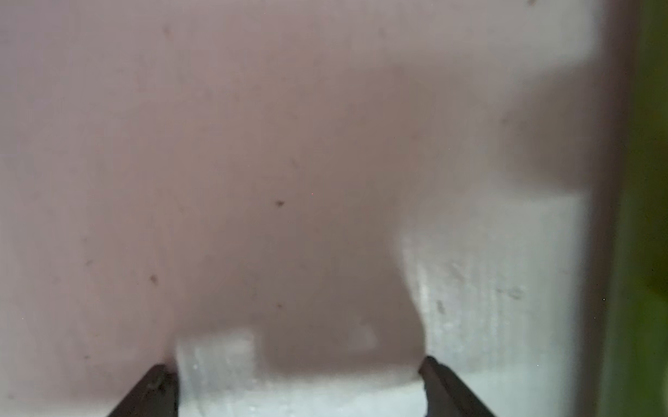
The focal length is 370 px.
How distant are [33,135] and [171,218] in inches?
1.31

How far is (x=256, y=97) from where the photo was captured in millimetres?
76

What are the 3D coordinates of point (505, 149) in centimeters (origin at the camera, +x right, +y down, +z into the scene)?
(3.9, -1.3, 8.9)

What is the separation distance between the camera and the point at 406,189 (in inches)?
3.53

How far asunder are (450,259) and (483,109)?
0.036 metres

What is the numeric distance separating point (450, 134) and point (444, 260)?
31mm

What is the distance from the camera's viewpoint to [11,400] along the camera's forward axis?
90mm

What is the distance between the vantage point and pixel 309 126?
8.0 centimetres

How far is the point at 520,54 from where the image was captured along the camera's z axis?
8.2cm

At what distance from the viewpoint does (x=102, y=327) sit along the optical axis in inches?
3.48

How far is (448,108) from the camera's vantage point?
84mm

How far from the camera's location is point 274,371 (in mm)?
100

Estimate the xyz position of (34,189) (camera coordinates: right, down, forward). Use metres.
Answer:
(-0.067, -0.004, 0.075)

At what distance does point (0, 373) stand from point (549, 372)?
0.484ft

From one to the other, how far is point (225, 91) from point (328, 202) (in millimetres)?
34

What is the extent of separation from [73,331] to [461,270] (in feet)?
0.326

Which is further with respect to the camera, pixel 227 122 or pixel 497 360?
pixel 497 360

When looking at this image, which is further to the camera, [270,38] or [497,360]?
[497,360]

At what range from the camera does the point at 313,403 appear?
10.5 cm

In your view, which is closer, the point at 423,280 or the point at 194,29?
the point at 194,29

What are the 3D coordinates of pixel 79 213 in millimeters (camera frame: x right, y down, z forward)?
(-59, 1, 78)
